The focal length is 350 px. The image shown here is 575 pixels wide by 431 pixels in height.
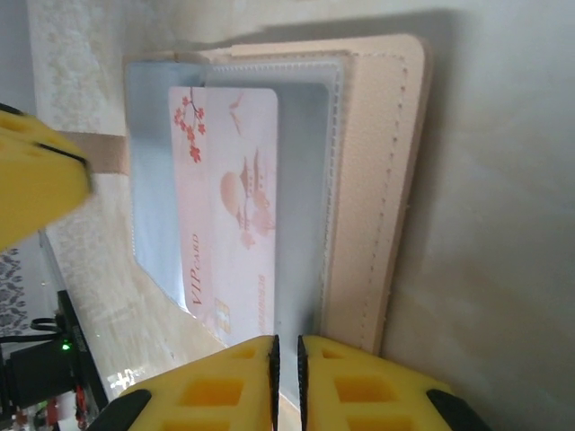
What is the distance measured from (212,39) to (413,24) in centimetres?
7.6

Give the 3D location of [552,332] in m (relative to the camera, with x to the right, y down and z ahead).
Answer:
(0.042, 0.018, 0.055)

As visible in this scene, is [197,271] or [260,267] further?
[197,271]

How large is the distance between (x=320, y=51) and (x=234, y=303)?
78mm

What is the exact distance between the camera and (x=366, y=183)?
0.234ft

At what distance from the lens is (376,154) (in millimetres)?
68

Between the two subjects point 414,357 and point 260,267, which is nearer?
point 414,357

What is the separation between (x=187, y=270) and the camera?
13.5 centimetres

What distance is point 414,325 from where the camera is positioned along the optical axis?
0.243 ft

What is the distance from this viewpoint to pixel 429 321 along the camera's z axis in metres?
0.07

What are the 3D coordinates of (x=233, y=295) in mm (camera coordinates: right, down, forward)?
(-18, 25, 114)

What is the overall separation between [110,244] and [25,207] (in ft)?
0.52

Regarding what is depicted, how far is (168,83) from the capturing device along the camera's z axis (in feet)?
0.41

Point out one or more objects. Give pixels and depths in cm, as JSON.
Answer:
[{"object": "stitched cover", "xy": [373, 180], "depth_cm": 7.0}]

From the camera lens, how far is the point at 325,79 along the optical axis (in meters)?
0.07

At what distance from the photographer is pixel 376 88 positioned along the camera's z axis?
0.217 ft

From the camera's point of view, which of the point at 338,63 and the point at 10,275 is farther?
the point at 10,275
